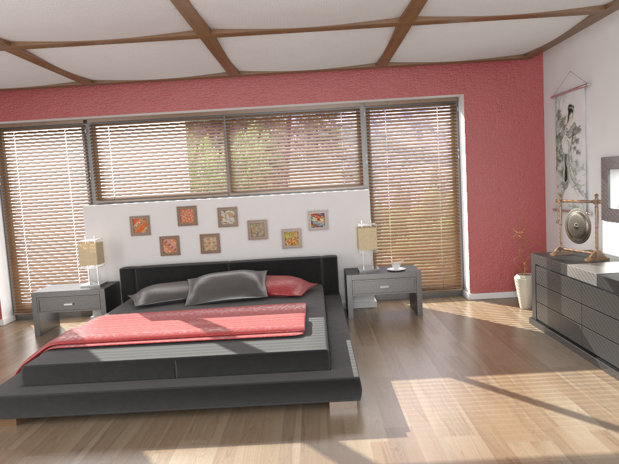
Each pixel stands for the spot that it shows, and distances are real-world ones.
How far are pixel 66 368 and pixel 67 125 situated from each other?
10.9 feet

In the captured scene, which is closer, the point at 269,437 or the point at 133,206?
the point at 269,437

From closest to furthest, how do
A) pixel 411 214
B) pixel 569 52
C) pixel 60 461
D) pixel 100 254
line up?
1. pixel 60 461
2. pixel 569 52
3. pixel 100 254
4. pixel 411 214

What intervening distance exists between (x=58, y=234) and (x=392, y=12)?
4174 mm

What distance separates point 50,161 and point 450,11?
14.1ft

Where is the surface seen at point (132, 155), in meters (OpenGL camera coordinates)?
(-1.88, 0.81, -5.70)

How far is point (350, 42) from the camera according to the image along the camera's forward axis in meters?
4.09

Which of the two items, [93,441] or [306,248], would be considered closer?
[93,441]

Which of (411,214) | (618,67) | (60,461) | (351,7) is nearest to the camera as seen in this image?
(60,461)

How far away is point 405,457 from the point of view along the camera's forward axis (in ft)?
8.21

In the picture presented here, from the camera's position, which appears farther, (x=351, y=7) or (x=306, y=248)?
(x=306, y=248)

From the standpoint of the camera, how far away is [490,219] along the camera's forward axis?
18.0 feet

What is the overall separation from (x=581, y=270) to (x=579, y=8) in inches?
70.5

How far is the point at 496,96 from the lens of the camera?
538 cm

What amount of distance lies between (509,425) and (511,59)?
12.0 ft

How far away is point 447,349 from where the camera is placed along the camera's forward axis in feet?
13.2

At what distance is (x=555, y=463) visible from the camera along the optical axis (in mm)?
2378

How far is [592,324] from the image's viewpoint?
355 cm

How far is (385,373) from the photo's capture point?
359 cm

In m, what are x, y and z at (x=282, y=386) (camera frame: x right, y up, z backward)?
(-0.15, -0.88, -3.04)

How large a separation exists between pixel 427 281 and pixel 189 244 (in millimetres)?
2529

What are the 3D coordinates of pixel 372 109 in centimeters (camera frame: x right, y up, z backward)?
(65, 128, -558)

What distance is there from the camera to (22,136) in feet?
18.5
